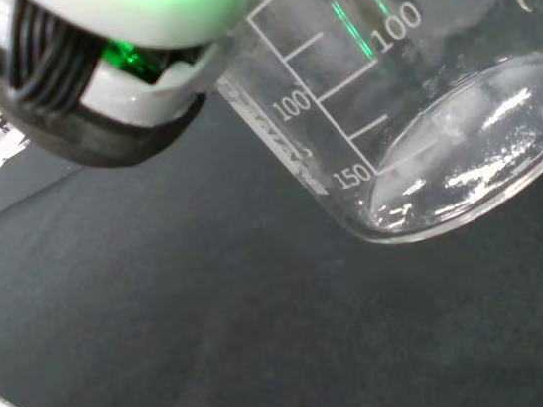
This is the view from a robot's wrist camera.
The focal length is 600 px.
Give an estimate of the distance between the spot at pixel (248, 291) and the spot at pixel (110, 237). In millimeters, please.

roughly 161 millimeters

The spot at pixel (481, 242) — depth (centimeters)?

The camera is 19.6 centimeters from the spot at pixel (481, 242).

